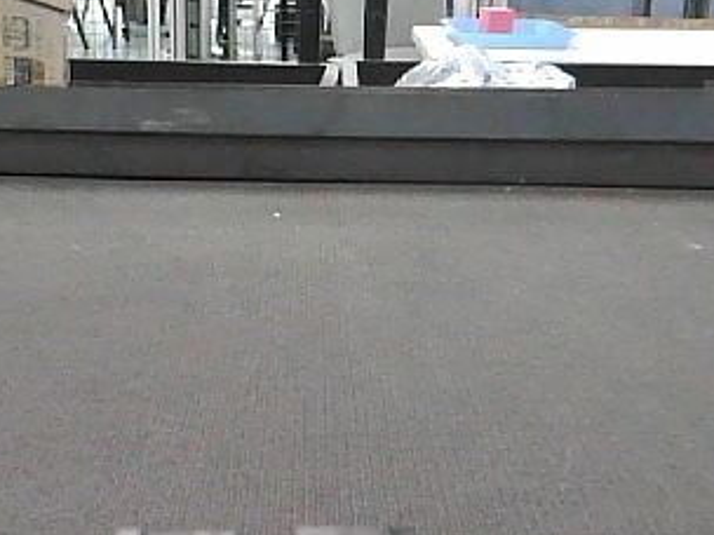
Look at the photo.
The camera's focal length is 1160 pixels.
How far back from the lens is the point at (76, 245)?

The camera is 795 millimeters from the point at (76, 245).

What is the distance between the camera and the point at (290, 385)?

Approximately 577 millimeters.

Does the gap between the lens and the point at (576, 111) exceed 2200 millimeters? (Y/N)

N.

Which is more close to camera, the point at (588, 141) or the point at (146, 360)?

Should be the point at (146, 360).

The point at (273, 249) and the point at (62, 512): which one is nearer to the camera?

The closer one is the point at (62, 512).

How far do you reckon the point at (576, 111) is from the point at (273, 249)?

About 301 millimeters apart.

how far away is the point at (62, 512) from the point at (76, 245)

Looks like 374 millimeters.

